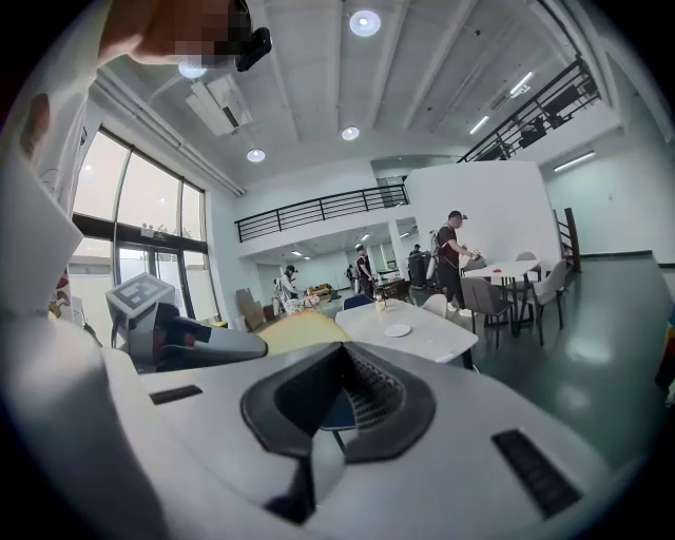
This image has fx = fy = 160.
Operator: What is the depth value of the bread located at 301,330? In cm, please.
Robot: Roughly 20.1 cm.
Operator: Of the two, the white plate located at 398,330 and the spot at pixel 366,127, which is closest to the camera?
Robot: The white plate located at 398,330, I think.
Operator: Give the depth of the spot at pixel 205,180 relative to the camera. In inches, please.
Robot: I'd say 137.5 in.
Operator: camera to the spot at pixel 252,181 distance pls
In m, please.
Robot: Its depth is about 4.964 m.
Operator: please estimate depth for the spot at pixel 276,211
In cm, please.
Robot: Roughly 501.0 cm.
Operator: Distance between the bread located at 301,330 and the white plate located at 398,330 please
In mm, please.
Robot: approx 826 mm
